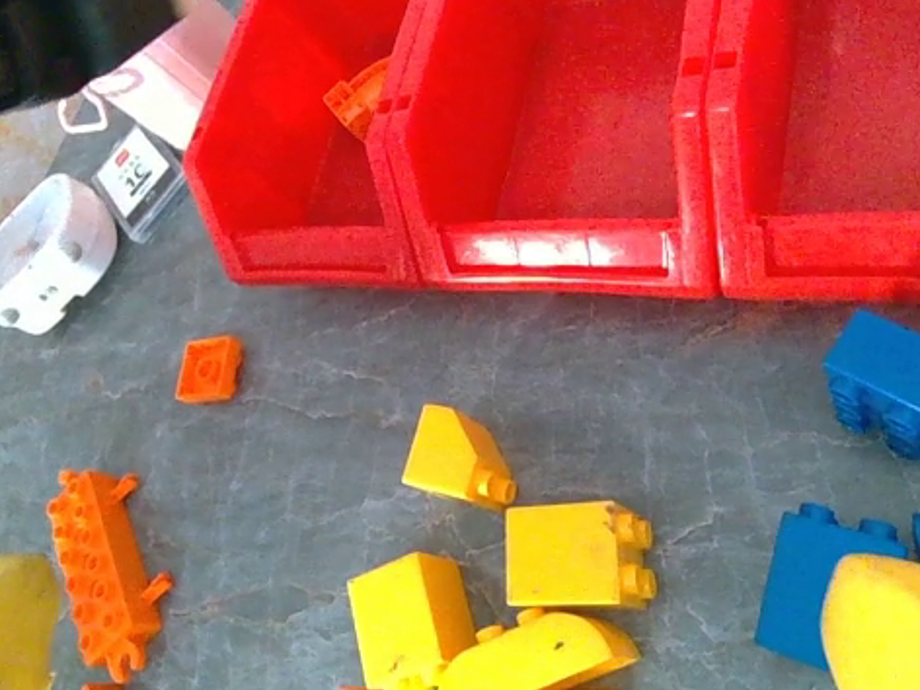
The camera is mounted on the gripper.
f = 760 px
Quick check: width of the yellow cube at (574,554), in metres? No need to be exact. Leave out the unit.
0.03
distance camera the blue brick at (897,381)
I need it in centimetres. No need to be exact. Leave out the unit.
20
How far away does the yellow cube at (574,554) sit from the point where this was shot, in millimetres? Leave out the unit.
247
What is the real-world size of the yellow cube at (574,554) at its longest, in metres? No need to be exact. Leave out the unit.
0.05
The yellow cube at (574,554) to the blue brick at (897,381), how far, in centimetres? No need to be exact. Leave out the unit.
11
